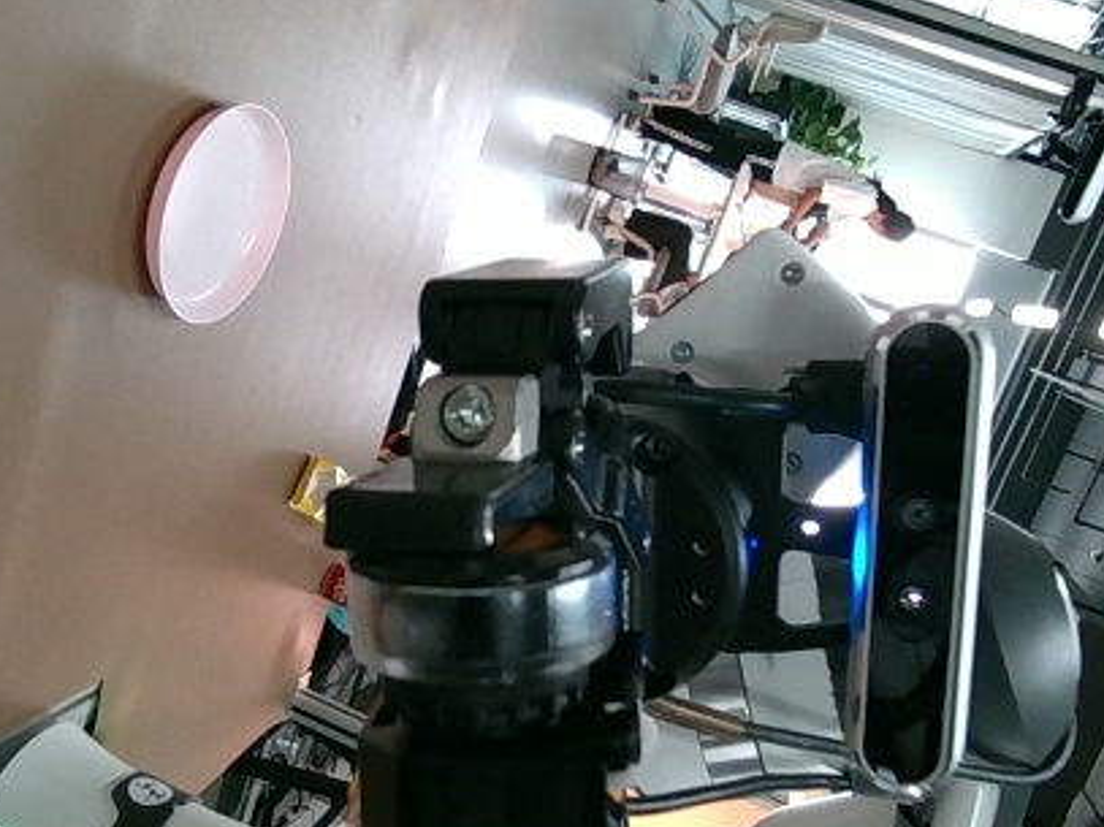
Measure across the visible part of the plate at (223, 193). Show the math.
Actual size: about 17.9 cm
Edges: (182, 316), (252, 105)
Size in pixels = sqrt((252 - 182)^2 + (316 - 105)^2) = 222 px
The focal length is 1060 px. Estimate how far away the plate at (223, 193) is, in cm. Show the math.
Distance from the camera = focal length * actual size / size in pixels = 1060 * 17.9 / 222 = 85.5 cm
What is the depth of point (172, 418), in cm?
93.4
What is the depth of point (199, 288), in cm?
87.6
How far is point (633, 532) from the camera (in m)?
0.278
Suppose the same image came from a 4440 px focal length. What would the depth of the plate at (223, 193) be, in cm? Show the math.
Distance from the camera = focal length * actual size / size in pixels = 4440 * 17.9 / 222 = 358.0 cm
